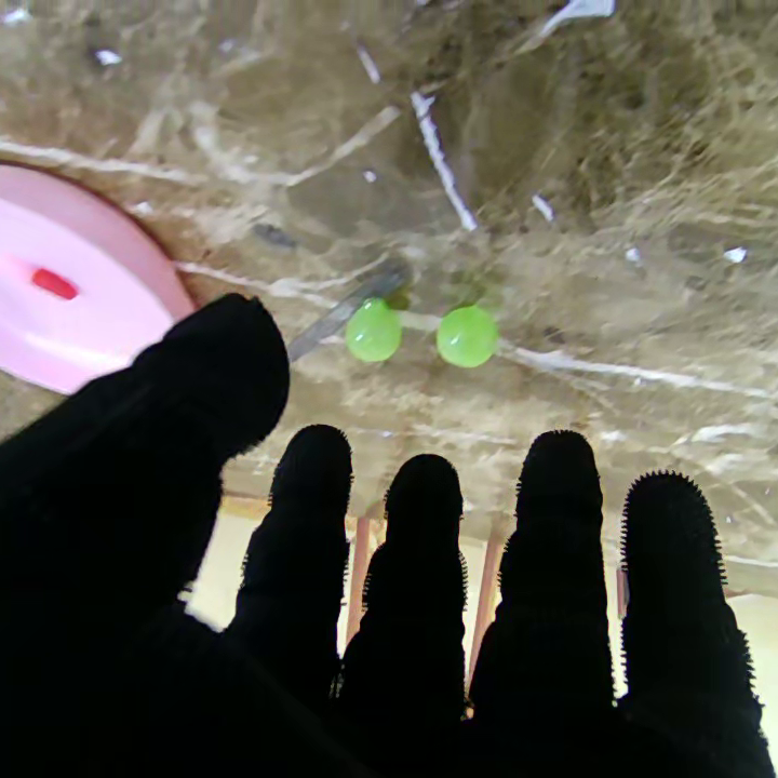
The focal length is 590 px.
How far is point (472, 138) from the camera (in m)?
0.140
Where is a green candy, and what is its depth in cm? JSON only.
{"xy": [469, 336], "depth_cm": 19.9}
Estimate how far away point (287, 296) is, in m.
0.214
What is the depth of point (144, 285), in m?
0.199
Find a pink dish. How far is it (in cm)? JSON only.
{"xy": [17, 263], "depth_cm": 23.3}
